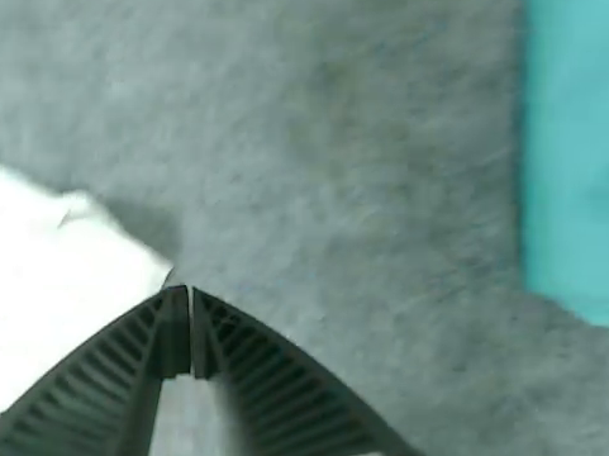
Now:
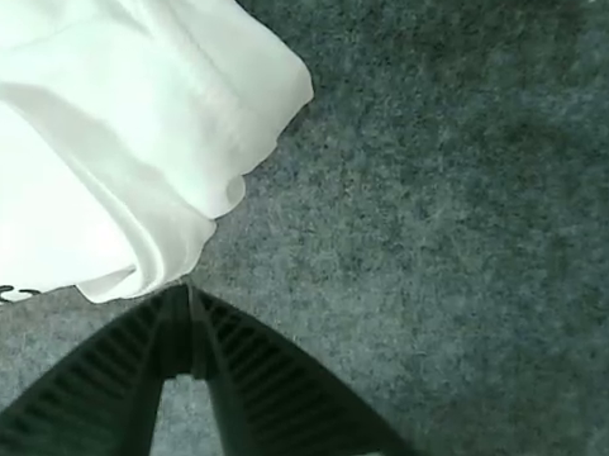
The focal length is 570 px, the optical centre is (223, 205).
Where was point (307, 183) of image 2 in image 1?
hidden
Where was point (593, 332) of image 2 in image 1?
[460, 382]
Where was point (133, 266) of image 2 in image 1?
hidden
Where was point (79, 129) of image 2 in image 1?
[17, 333]
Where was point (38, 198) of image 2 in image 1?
[0, 385]
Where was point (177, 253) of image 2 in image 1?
hidden
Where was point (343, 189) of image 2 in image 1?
hidden
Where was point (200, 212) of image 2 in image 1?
hidden
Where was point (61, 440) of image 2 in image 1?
on the gripper
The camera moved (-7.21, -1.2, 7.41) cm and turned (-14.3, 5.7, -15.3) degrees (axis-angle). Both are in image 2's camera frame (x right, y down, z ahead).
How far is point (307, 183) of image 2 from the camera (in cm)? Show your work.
Match in image 1: hidden, so can't triangulate
Estimated depth ≈ 19.8 cm
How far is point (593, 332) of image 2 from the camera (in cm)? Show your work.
Match in image 1: (460, 382)
Lens distortion: small
With the camera's turn undone = (460, 382) rotated by (14.3, -5.7, 15.3) degrees = (354, 276)
Shift in x = 354 − 593 = -239 px
Pixels from centre = 354 − 223 = 131 px
Depth = (focal length × move right − pixels from centre × move ahead) / shift = (570 × (-7.21) − 131 × 7.41) / (-239) = (-4109.7 − 970.71) / (-239) = -5080.41 / (-239) = 21.3 cm
